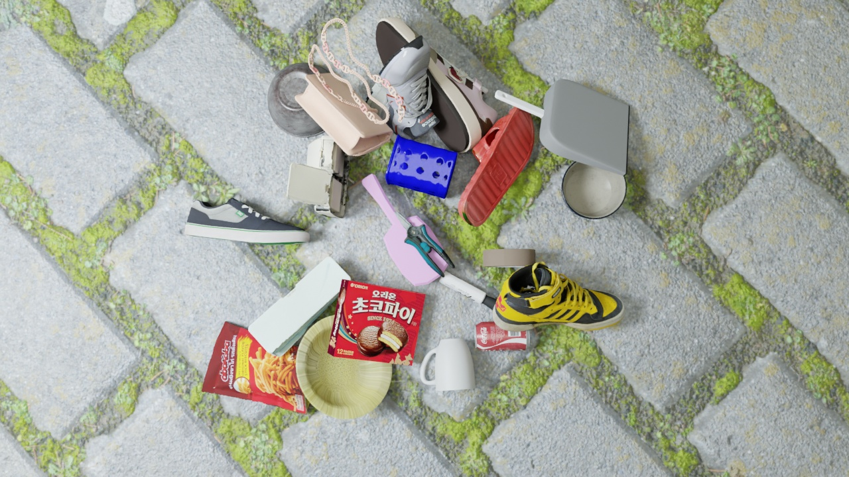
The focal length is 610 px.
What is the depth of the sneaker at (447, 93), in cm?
113.2
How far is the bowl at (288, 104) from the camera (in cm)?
114.5
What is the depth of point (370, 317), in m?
1.075
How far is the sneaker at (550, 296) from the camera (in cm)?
106.0
